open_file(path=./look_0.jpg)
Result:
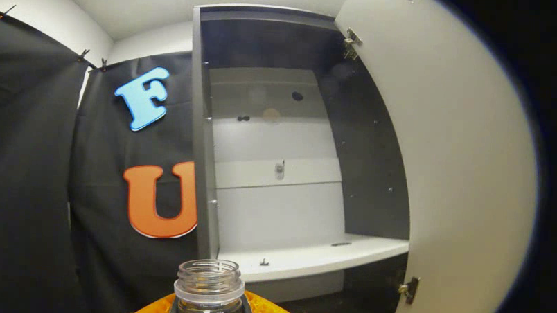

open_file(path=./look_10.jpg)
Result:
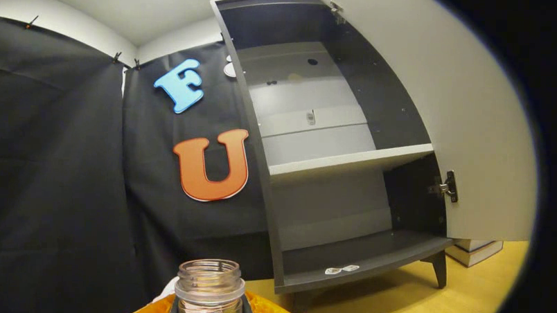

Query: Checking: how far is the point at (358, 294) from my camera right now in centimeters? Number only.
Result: 42.2
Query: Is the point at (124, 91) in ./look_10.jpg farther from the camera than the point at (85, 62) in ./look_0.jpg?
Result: Yes.
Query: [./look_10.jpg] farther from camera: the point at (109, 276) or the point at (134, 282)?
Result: point at (134, 282)
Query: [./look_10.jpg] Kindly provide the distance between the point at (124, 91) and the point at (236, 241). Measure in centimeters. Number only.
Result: 99.6
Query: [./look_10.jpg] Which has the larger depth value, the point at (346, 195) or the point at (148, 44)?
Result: point at (148, 44)
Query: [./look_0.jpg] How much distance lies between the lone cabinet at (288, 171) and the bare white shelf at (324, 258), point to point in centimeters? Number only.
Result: 31.6
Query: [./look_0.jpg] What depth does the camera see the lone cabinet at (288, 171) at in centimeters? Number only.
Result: 57.6
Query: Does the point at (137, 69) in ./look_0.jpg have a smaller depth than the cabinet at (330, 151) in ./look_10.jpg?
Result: No.
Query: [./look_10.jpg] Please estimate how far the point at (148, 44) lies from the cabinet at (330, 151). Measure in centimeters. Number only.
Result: 210.6
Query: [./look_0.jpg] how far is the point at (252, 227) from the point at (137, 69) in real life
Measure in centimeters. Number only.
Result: 97.9
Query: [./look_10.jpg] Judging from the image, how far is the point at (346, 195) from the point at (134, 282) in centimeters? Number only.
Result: 83.5
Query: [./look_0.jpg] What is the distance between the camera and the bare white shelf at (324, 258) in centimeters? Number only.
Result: 28.7
